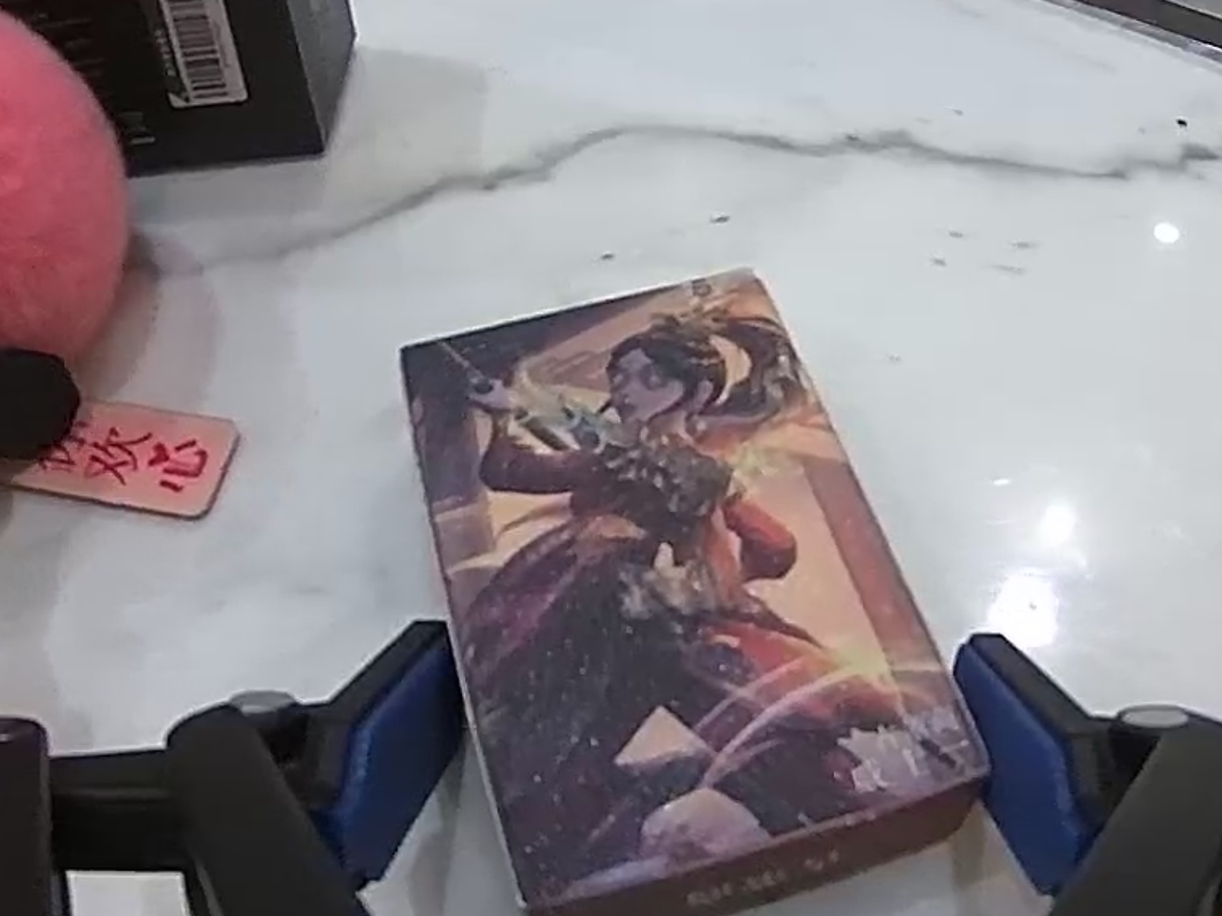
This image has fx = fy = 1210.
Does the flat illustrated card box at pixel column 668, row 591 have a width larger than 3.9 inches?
No
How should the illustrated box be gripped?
Grip it gently by its opposite sides so it isn't crushed.
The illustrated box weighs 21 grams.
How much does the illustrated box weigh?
21 grams
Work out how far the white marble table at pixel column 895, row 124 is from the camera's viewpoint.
Looks like 9.9 inches.
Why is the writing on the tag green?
It isn't green; it's red.
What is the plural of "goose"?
Geese
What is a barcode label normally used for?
It is scanned to identify a product.
